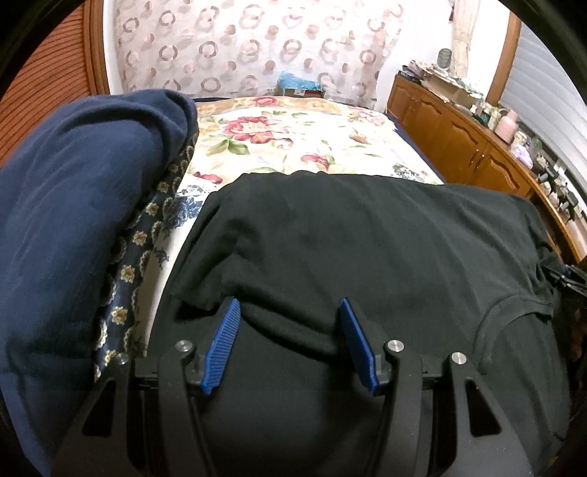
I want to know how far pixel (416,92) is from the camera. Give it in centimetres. 129.4 centimetres.
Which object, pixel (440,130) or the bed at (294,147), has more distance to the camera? Pixel (440,130).
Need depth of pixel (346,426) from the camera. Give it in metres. 0.082 metres.
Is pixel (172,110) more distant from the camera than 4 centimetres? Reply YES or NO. YES.
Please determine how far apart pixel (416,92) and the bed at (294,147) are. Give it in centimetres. 143.8 centimetres.
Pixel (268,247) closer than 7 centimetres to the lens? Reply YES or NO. NO.
